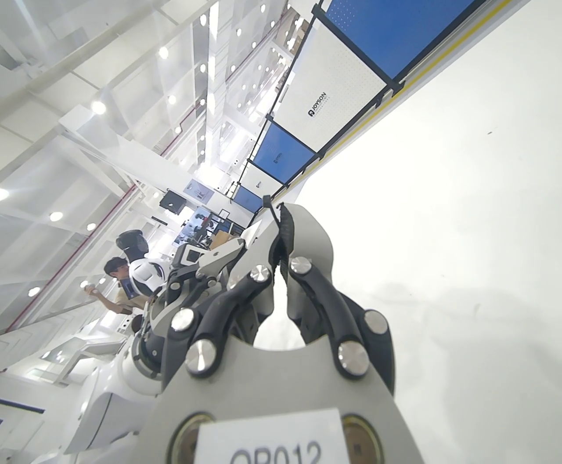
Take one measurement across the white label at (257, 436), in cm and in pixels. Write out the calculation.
Real size ≈ 3.4 cm
Opposite edges: (198, 436), (344, 436)
Apparent size = 344 − 198 = 146 px
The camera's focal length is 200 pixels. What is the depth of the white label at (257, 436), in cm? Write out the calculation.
Depth = focal length × real size / apparent size = 200 × 3.4 / 146 = 4.7 cm
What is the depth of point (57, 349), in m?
4.342
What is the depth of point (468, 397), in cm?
11.8
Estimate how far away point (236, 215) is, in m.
4.714
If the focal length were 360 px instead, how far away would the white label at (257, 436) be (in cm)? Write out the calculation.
Depth = focal length × real size / apparent size = 360 × 3.4 / 146 = 8.4 cm
